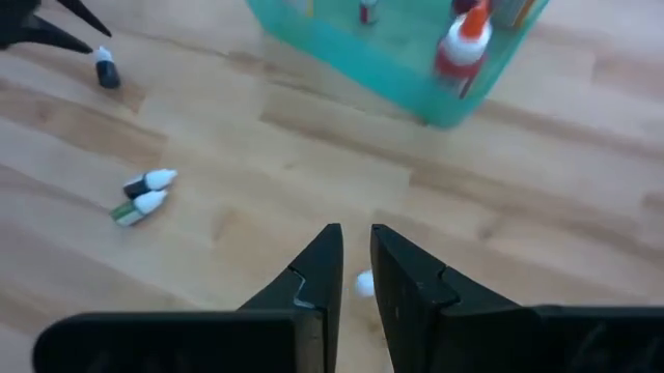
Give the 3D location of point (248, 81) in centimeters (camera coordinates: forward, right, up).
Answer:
(34.4, -8.4, 10.7)

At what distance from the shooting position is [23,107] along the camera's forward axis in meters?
0.364

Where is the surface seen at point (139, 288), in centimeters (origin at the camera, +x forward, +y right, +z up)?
(29.4, -16.8, -9.0)

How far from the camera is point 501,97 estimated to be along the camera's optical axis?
31.1cm

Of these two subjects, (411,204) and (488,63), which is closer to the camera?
(411,204)

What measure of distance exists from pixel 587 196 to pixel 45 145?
519 mm

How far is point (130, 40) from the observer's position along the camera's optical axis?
0.375 metres

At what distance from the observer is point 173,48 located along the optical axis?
366 millimetres

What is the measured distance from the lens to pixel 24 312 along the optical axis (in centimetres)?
29.8

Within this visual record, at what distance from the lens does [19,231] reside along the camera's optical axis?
322mm

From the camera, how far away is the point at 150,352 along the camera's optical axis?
1.43 inches

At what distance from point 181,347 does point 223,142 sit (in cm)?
31.0

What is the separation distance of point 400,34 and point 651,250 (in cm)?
28.3

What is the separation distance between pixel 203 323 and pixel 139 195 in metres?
0.314

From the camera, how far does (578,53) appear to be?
316 millimetres

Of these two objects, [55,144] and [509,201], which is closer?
[509,201]

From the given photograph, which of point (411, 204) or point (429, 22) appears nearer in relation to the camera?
point (411, 204)
